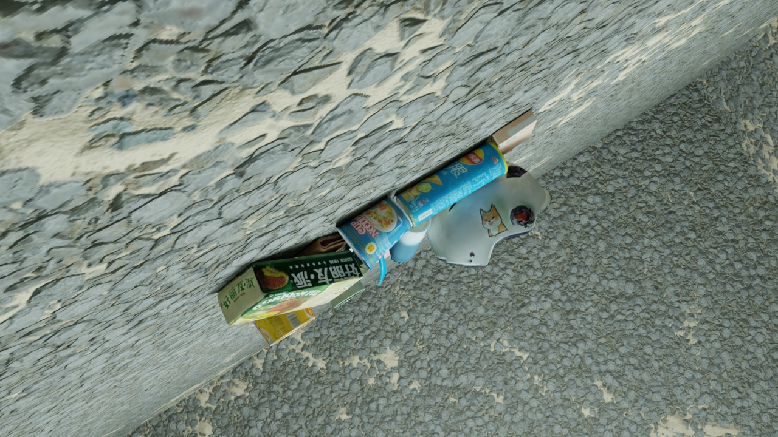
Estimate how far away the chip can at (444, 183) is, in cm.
104.5
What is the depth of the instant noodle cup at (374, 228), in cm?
98.8
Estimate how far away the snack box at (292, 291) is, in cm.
96.6
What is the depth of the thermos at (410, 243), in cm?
118.8
